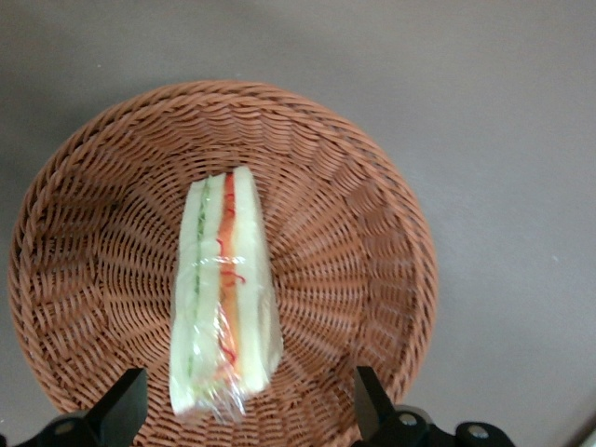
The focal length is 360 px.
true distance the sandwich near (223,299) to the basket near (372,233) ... 12.5 cm
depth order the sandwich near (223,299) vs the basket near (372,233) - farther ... the basket
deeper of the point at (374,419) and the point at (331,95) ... the point at (331,95)
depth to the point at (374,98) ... 27.9 cm
